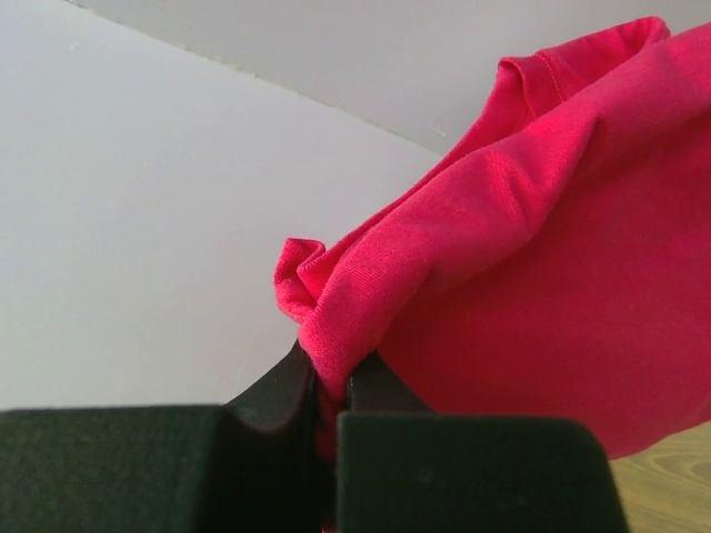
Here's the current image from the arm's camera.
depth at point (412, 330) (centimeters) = 14.1
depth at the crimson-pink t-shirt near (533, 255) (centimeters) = 16.0
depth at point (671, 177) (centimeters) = 17.8
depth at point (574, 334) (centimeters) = 16.1
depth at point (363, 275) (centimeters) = 10.6
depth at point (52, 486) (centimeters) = 3.0
